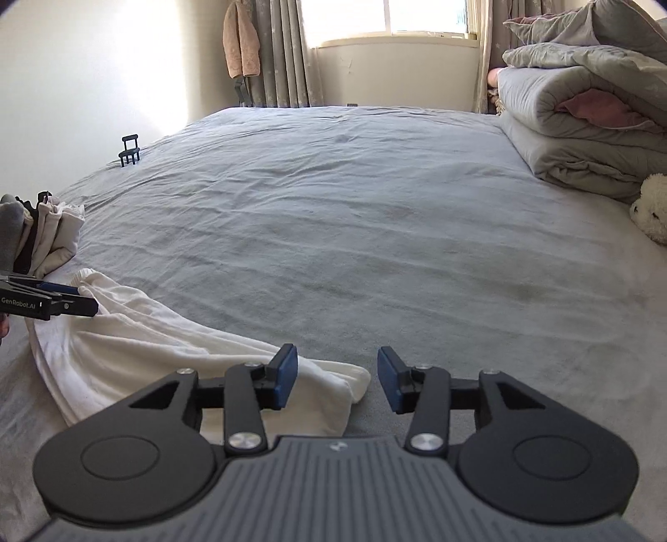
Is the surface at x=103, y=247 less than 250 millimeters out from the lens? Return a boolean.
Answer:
false
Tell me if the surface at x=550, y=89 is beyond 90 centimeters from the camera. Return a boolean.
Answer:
false
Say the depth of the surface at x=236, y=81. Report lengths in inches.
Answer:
I'd say 83.3 inches.
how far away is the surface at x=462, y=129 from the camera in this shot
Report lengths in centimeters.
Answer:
I'd estimate 81.6 centimeters.
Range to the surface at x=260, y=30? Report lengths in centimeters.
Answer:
About 189.4 centimeters.
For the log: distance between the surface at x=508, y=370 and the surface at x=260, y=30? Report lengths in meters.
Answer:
I get 2.791 meters.
